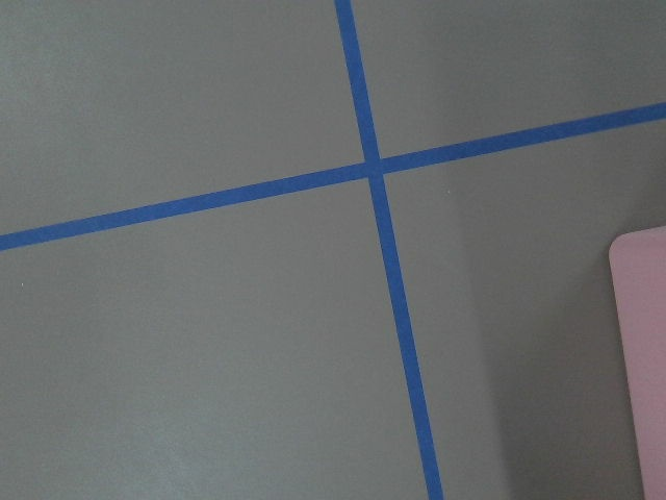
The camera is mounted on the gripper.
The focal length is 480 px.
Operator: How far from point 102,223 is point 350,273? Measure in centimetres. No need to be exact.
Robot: My estimate is 17 centimetres.
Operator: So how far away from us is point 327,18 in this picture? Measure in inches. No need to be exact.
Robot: Close to 12 inches.
